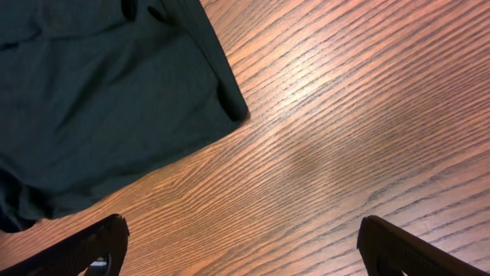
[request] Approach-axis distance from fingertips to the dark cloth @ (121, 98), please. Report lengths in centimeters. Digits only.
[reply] 20.0
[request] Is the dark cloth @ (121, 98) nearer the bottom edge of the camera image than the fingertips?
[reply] no
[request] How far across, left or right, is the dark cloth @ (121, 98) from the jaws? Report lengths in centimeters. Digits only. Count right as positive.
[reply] -13.9
